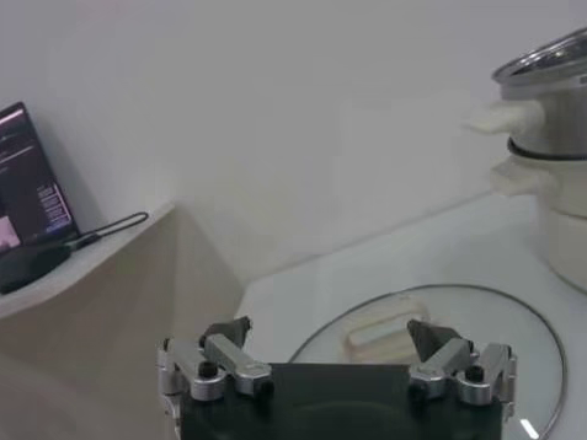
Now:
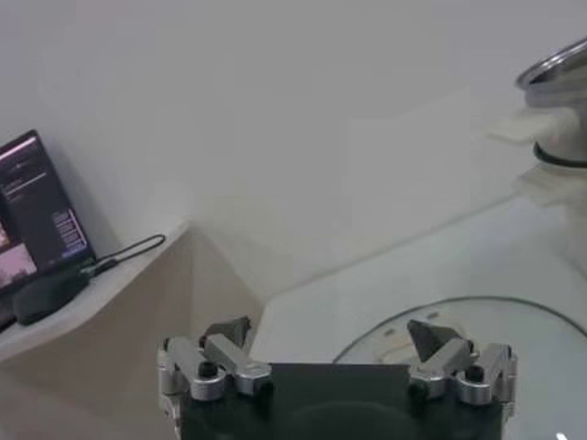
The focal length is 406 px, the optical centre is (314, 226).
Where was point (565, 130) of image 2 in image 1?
[531, 122]
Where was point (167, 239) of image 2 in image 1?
[151, 216]
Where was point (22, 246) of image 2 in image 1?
[6, 219]
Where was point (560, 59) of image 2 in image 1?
[537, 57]
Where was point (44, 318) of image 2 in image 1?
[23, 287]
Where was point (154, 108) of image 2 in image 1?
[143, 86]
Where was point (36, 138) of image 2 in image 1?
[23, 110]
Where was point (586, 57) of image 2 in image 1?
[562, 56]
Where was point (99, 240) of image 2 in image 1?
[83, 215]
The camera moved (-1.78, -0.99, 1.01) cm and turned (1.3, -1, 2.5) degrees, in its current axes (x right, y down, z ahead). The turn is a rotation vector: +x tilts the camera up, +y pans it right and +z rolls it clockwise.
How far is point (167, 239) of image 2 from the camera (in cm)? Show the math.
In image 1: (151, 216)
Lens distortion: small
With the camera's turn undone = (151, 216) rotated by (-1.3, 1, -2.5) degrees = (159, 232)
Parallax in x = 159 - 167 = -8 px, too small to triangulate
Estimated depth ~ 65.0 cm
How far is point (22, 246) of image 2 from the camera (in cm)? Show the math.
In image 1: (6, 219)
Lens distortion: small
With the camera's turn undone = (6, 219) rotated by (-1.3, 1, -2.5) degrees = (17, 241)
Parallax in x = 17 - 22 = -5 px, too small to triangulate
Estimated depth ~ 76.4 cm
